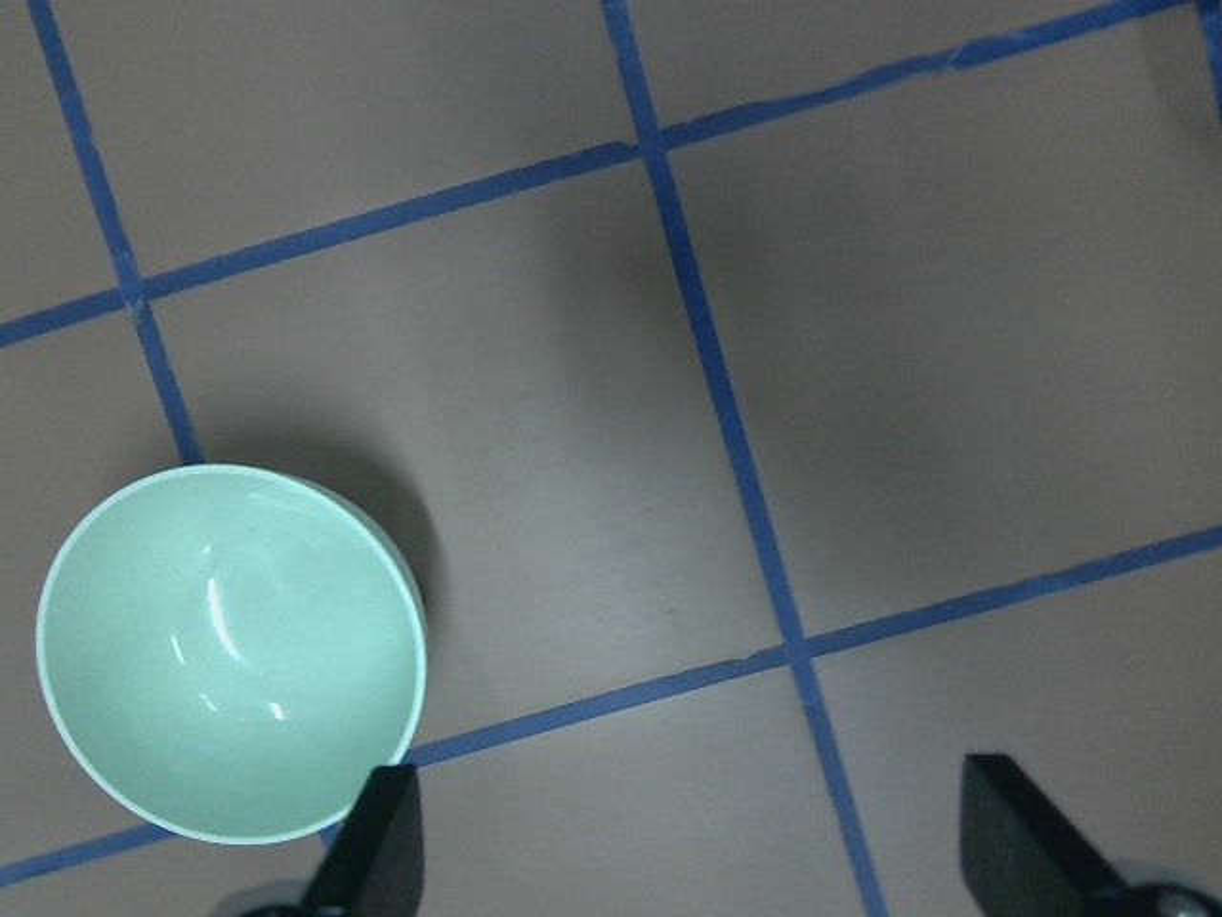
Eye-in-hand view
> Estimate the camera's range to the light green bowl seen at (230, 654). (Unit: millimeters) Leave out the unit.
391
